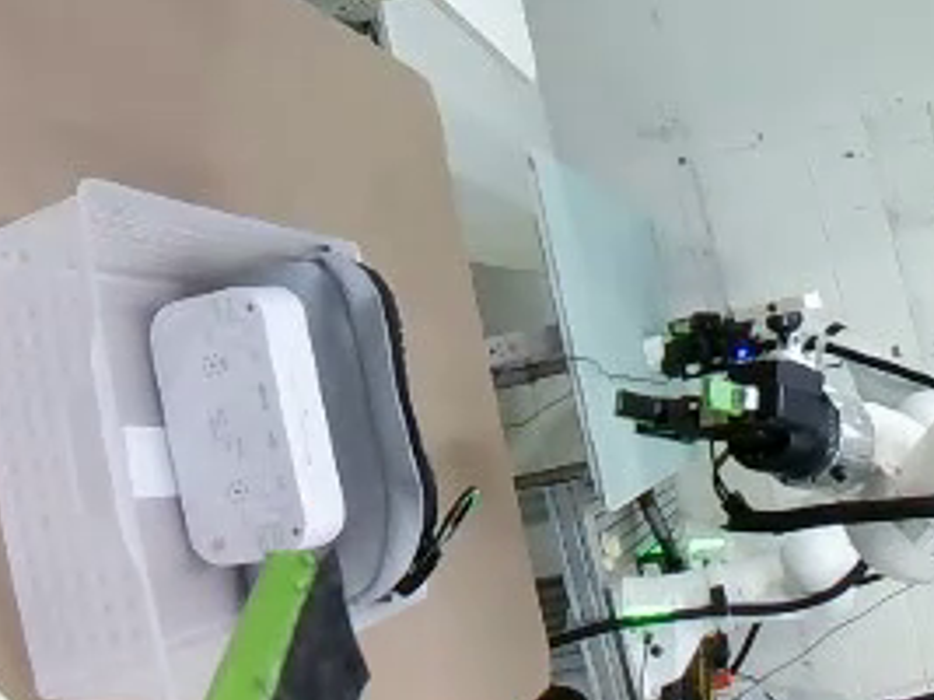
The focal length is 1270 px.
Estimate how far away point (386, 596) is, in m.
0.64
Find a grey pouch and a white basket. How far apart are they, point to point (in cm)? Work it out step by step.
Grey pouch: pixel (397, 533), depth ≈ 63.5 cm
White basket: pixel (124, 614), depth ≈ 44.2 cm
Gap in the image plane ≈ 7.9 cm
Depth gap = 63.5 - 44.2 = 19.3 cm
Total distance = sqrt(gap in the image plane^2 + depth gap^2) = sqrt(7.9^2 + 19.3^2) = 20.9 cm
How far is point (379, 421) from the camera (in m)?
0.65
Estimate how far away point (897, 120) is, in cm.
366.1
